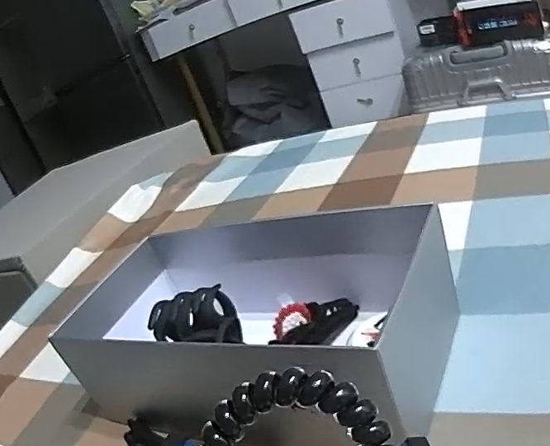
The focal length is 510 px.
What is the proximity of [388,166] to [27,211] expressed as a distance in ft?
1.738

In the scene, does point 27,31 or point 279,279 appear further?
point 27,31

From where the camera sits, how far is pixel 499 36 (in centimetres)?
124.7

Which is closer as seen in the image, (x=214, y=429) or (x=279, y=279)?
(x=214, y=429)

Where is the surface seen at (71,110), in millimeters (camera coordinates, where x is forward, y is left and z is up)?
(2248, 955, 560)

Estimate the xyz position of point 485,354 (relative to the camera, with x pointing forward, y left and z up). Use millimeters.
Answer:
(209, -95, -57)

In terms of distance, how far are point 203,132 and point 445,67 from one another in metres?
1.166

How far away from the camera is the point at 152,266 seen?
1.017ft

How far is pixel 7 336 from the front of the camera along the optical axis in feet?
1.404

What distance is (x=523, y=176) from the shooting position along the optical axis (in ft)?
1.132

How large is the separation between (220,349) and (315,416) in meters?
0.043

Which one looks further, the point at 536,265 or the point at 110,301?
the point at 110,301

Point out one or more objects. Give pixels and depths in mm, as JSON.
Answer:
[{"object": "box", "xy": [417, 336], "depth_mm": 178}]

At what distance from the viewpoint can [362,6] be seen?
1.569 meters

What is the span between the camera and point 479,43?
4.195ft

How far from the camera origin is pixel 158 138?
29.54 inches

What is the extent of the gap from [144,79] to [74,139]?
585 mm

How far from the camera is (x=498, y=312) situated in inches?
9.10
